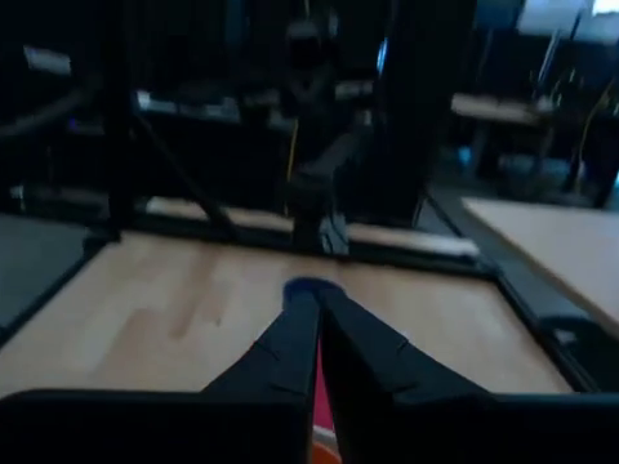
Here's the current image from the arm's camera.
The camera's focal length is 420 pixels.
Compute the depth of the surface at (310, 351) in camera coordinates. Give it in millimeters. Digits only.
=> 70
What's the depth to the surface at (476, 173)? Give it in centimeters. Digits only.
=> 447.6
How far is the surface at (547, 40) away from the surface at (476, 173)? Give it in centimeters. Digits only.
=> 132.4
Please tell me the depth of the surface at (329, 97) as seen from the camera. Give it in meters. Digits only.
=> 0.534
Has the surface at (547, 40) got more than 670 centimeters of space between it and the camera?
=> nope
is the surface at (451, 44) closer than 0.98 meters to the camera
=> nope
